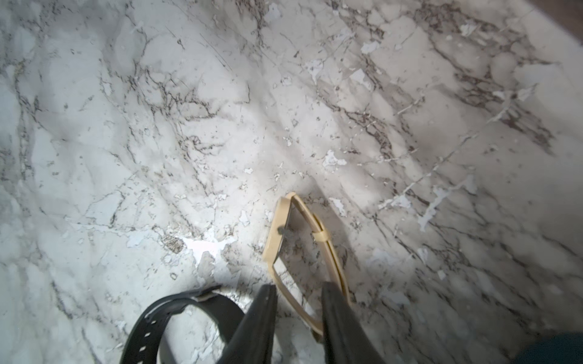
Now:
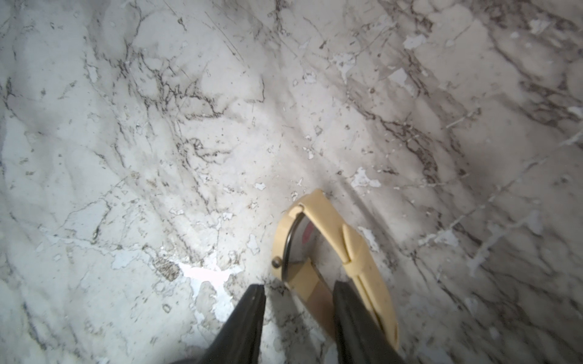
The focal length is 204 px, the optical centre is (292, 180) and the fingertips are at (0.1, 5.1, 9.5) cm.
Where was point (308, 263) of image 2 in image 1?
[288, 230]
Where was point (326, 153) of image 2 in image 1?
[302, 140]
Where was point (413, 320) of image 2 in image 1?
[376, 270]
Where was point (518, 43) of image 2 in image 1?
[452, 44]
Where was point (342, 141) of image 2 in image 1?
[314, 130]
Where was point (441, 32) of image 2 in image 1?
[391, 38]
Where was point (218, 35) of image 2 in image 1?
[210, 51]
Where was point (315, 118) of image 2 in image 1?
[291, 113]
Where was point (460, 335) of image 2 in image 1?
[414, 278]
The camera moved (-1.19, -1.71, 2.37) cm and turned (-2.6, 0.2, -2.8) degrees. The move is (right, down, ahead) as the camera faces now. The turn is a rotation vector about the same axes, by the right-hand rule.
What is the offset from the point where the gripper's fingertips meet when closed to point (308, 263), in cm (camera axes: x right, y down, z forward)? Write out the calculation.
Match in image 1: (288, 230)
Lens distortion: small
With the camera's turn undone = (288, 230) rotated by (2.6, -0.2, 2.8) degrees = (285, 220)
Shift in y = 220 - 263 = -43 px
Pixels from centre = 220 - 180 = 40 px
Depth = (focal length · move down - pixels from centre · move ahead) / shift = (204 · (-1.71) - 40 · 2.37) / (-43) = (-348.84 - 94.8) / (-43) = -443.64 / (-43) = 10.3 cm
Right of the camera ≈ 0.8 cm
Down from the camera ≈ 3.9 cm
Offset = (right, down, depth) - fingertips = (0.8, 3.9, 10.3) - (0.1, 5.1, 9.5) = (0.7, -1.2, 0.8) cm
Between the fingers? maybe
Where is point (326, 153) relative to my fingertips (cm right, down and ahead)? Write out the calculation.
Match in image 1: (302, 140)
Lens distortion: small
With the camera's turn undone = (302, 140) rotated by (2.6, -0.2, 2.8) degrees = (304, 131)
Shift in x = 304 - 326 = -22 px
Pixels from centre = 304 - 292 = 12 px
Depth = (focal length · move right - pixels from centre · move ahead) / shift = (204 · (-1.19) - 12 · 2.37) / (-22) = (-242.76 - 28.44) / (-22) = -271.2 / (-22) = 12.3 cm
Right of the camera = (x - centre x) · depth / focal length = (326 - 292) · 12.3 / 204 = 2.1 cm
Down from the camera = (y - centre y) · depth / focal length = (153 - 180) · 12.3 / 204 = -1.6 cm
Offset = (right, down, depth) - fingertips = (2.1, -1.6, 12.3) - (0.1, 5.1, 9.5) = (2.0, -6.7, 2.8) cm
Between the fingers? no
